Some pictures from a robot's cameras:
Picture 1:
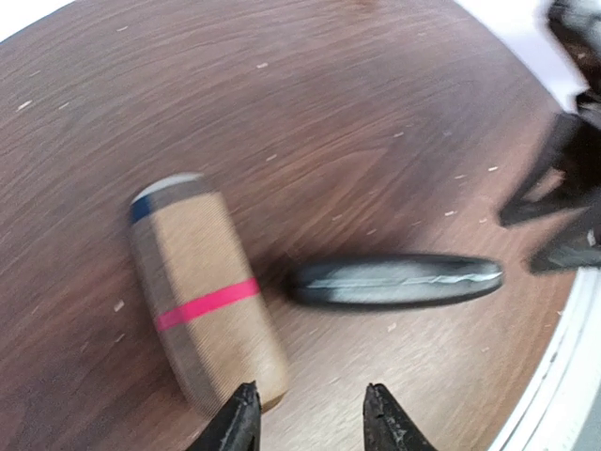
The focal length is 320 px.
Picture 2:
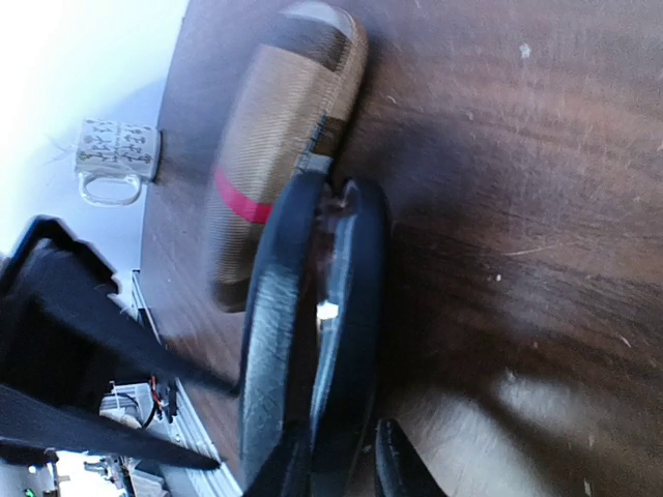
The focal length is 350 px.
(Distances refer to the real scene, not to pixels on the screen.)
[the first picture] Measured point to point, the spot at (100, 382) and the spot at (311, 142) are 24.7cm apart.
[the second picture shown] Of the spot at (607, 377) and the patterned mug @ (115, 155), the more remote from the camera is the patterned mug @ (115, 155).
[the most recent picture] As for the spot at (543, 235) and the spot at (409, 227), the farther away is the spot at (409, 227).
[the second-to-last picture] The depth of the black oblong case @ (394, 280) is 17.3cm.
